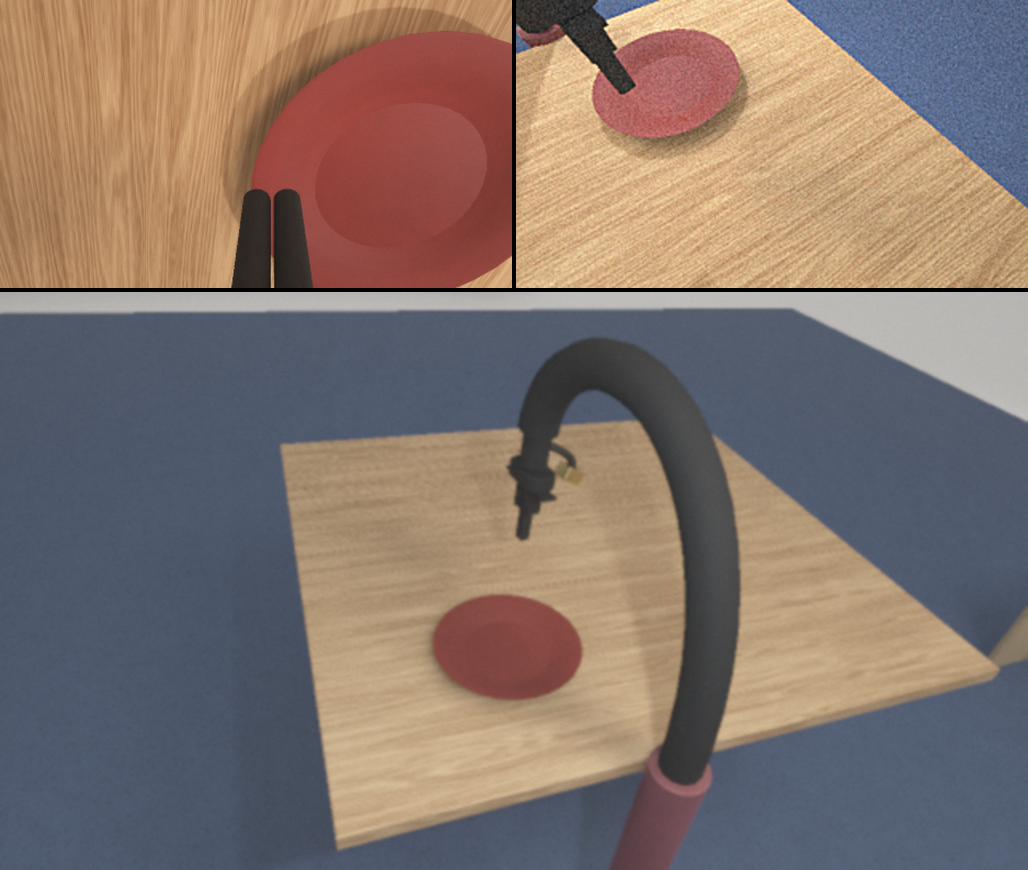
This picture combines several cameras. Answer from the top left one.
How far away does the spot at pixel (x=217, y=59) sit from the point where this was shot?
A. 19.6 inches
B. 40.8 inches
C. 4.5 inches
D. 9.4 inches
D.
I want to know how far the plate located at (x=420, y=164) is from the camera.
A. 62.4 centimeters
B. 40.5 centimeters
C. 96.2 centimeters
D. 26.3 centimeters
D.
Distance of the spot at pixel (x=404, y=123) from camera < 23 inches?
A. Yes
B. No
A.
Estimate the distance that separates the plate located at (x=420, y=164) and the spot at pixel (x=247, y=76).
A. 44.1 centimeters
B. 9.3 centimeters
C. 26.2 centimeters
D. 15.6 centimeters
D.
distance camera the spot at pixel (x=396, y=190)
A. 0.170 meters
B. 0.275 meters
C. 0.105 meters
B.
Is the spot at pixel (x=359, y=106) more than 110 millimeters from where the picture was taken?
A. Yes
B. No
A.
